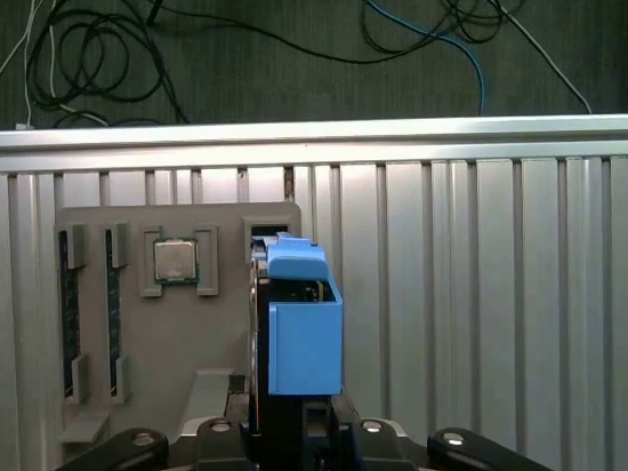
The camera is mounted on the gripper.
A grasp on the small square chip at (175, 255) requires a jaw opening of about 3.5 cm.
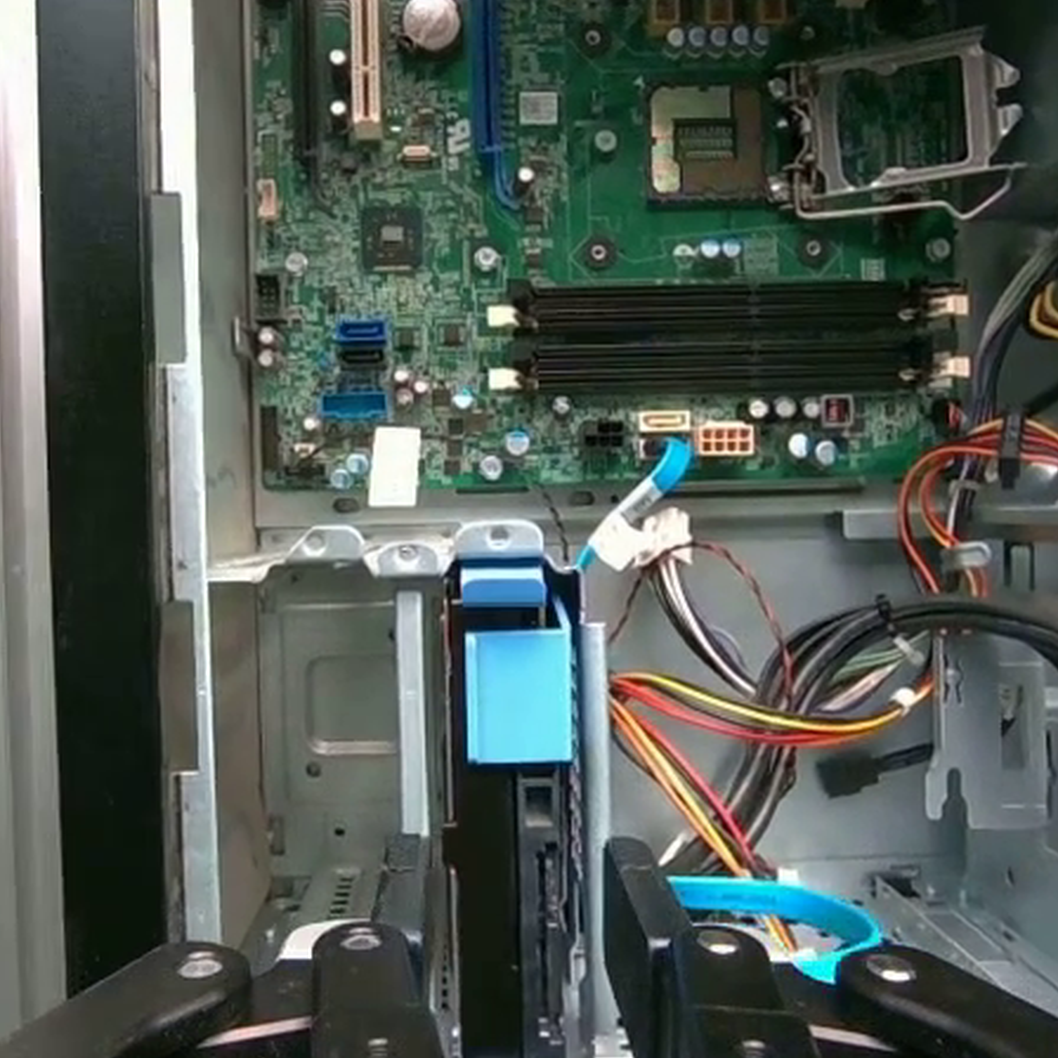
A grasp on the processor chip at (707, 140) requires a jaw opening of about 4.0 cm.
